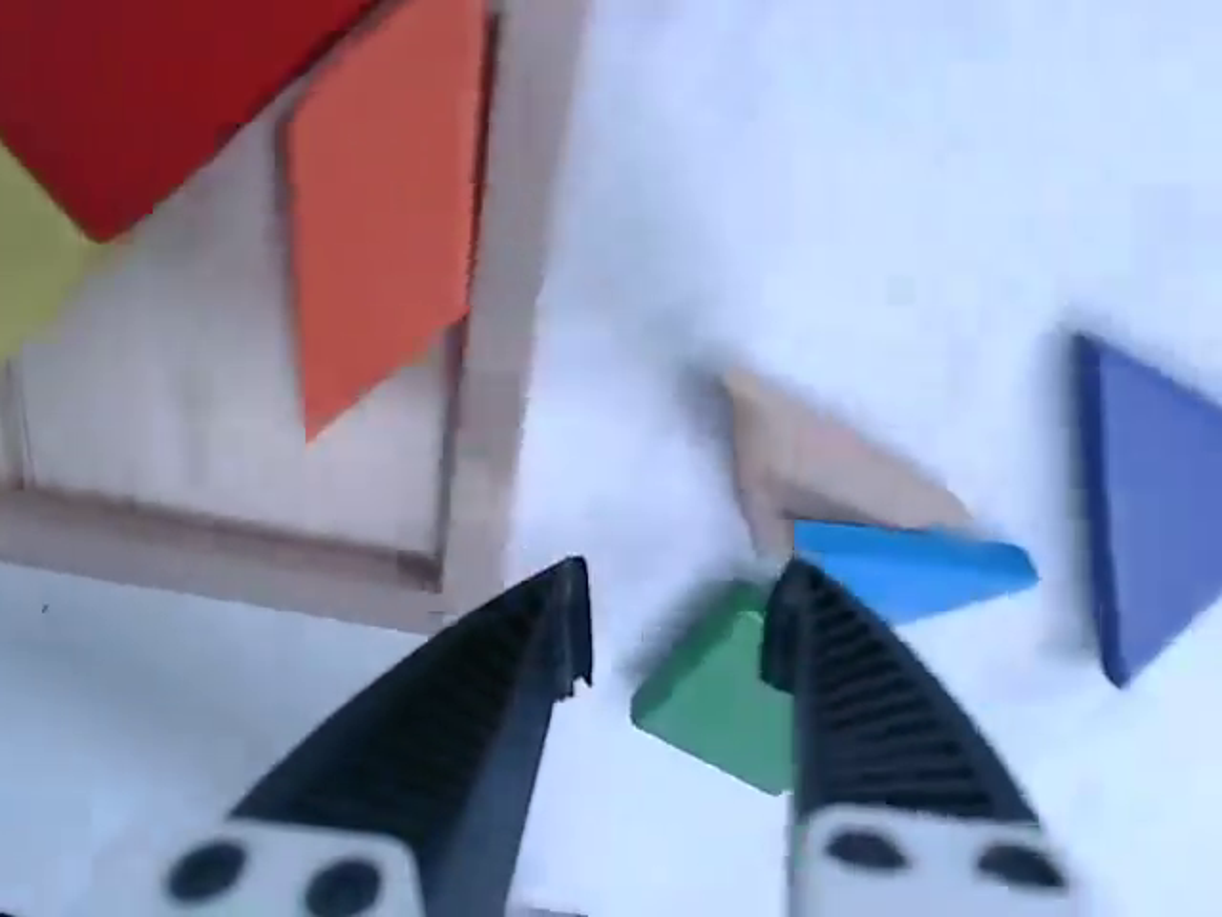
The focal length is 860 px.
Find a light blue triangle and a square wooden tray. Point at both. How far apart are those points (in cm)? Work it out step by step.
Light blue triangle: at (909, 574), depth: about 13.7 cm
Square wooden tray: at (159, 467), depth: about 14.6 cm
Difference in the image plane: about 12.5 cm
Depth difference = 14.6 - 13.7 = 0.9 cm
Distance = sqrt(difference in the image plane^2 + depth difference^2) = sqrt(12.5^2 + 0.9^2) = 12.5 cm
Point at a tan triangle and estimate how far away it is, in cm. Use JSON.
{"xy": [804, 467], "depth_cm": 13.6}
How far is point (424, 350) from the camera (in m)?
0.132
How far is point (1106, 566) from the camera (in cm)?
14.1
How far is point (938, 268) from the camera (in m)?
0.125
